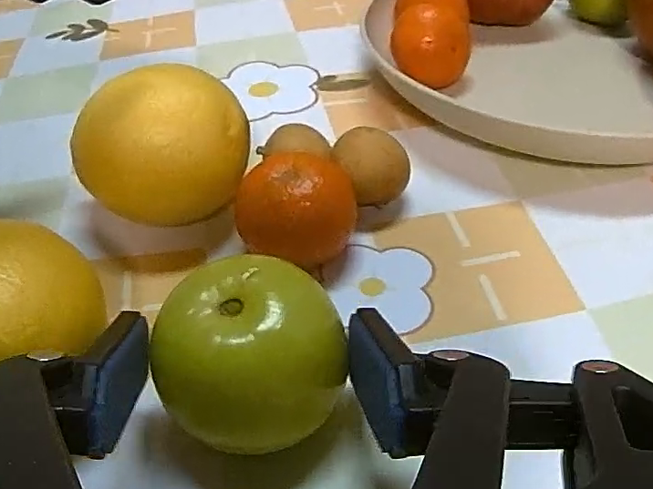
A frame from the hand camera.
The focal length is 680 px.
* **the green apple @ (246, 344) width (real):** 0.04 meters
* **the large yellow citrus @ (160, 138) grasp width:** 0.06 meters
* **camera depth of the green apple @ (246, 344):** 0.13 meters
